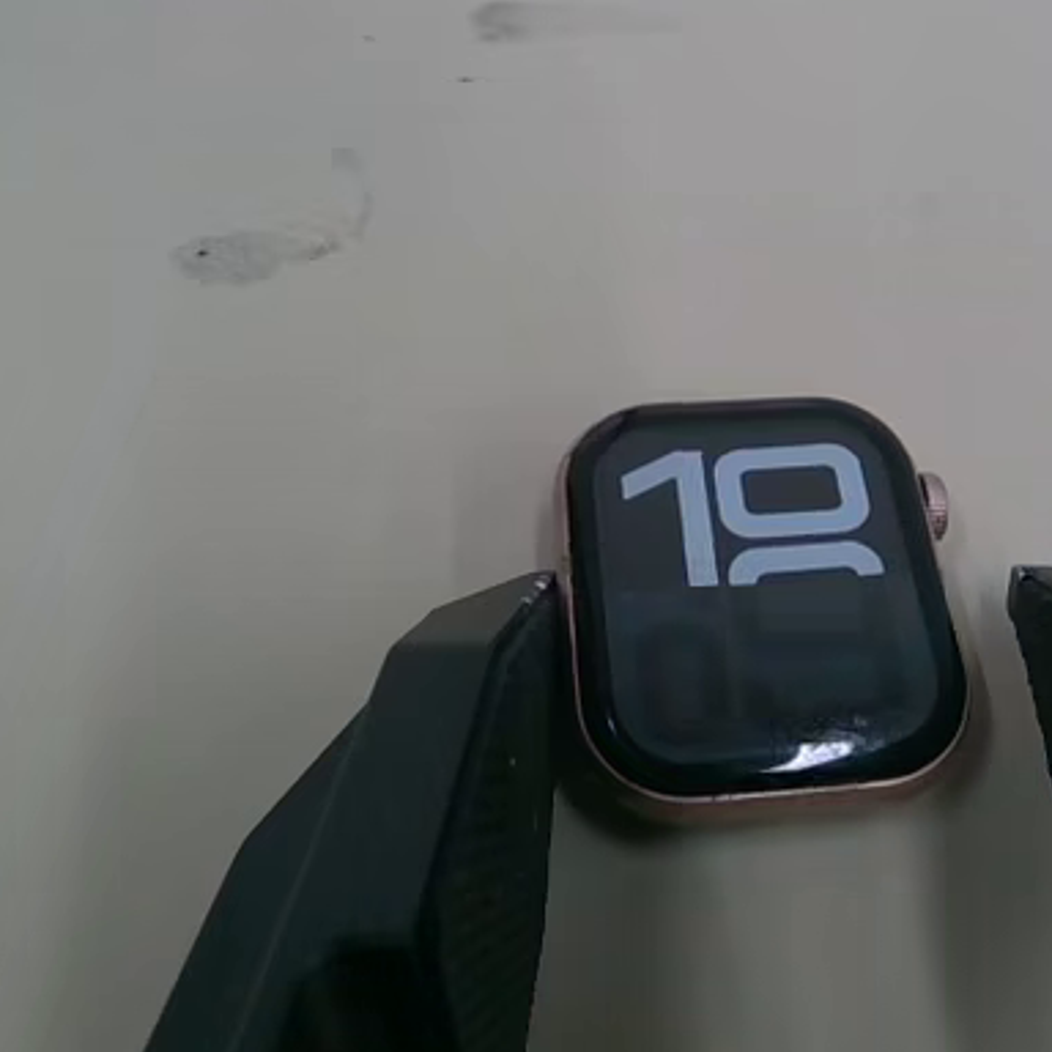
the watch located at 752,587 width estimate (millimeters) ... 34
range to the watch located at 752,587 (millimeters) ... 98
